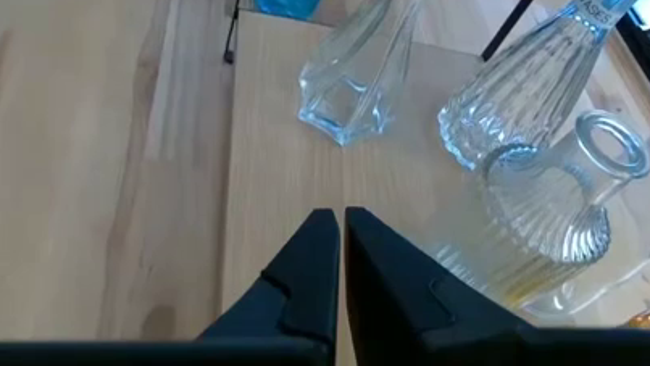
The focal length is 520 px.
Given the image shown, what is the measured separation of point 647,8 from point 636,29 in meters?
0.05

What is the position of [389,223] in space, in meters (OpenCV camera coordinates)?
(0.036, 0.022, 0.303)

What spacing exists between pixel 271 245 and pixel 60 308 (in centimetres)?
11.2

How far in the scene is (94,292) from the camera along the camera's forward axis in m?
0.27

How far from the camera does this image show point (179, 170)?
1.083ft

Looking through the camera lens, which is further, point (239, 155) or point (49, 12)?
point (49, 12)

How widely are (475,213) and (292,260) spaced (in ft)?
0.54

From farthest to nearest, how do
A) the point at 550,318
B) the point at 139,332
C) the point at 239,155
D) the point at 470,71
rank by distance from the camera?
1. the point at 470,71
2. the point at 550,318
3. the point at 239,155
4. the point at 139,332

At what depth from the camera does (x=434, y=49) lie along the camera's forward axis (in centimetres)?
40.5

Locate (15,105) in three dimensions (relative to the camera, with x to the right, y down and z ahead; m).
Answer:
(-0.196, -0.049, 0.317)

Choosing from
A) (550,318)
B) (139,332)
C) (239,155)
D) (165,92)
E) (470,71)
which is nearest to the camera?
(139,332)

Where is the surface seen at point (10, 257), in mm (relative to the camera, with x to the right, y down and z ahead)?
(-165, 39, 269)

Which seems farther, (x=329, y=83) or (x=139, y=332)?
(x=329, y=83)

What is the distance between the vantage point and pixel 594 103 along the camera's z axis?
51.6cm

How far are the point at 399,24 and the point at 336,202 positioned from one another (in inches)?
4.03

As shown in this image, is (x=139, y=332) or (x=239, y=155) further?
(x=239, y=155)

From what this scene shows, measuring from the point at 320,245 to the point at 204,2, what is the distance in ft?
1.27

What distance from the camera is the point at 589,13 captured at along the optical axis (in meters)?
0.27

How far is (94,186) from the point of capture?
0.31 metres

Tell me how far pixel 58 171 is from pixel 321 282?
0.28 m

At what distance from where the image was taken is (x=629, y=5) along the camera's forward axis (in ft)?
0.86

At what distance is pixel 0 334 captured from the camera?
0.25 m

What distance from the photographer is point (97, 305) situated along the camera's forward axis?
0.27 meters
